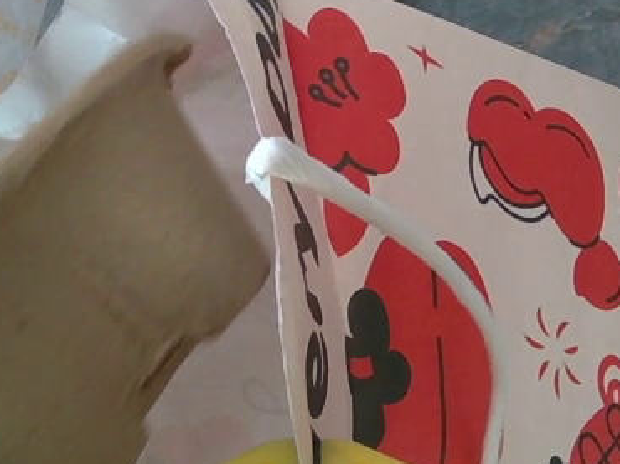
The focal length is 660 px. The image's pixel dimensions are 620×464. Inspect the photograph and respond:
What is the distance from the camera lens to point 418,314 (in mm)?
124

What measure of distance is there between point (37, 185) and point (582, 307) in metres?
0.127

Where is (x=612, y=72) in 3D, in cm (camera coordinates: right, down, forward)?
(15.2, -8.0, 32.6)

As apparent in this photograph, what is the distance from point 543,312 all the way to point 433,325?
3.9 centimetres

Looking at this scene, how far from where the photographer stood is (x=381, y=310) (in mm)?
118

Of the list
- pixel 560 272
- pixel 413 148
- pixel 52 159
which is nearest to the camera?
pixel 52 159

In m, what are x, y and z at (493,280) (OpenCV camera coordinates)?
(0.040, 0.011, 0.142)

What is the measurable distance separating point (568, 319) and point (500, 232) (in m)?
0.029

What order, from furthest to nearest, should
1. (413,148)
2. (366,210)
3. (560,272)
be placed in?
(560,272)
(413,148)
(366,210)

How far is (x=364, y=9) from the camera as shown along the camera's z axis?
13.9 centimetres

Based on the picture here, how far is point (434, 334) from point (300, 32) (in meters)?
0.064

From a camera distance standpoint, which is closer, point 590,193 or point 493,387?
point 493,387

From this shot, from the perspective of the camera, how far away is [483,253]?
0.142m

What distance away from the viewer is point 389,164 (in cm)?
13.1

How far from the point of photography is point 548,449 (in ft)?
0.465

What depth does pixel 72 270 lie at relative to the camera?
0.100m

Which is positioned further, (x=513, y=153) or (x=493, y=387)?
(x=513, y=153)

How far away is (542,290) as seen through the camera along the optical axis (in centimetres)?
15.2

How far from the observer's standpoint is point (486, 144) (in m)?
0.152

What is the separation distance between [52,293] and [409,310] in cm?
6.3

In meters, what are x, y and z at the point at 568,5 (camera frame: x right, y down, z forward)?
(0.138, -0.120, 0.344)

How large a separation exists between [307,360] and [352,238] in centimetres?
3.1

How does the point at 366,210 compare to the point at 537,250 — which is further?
the point at 537,250
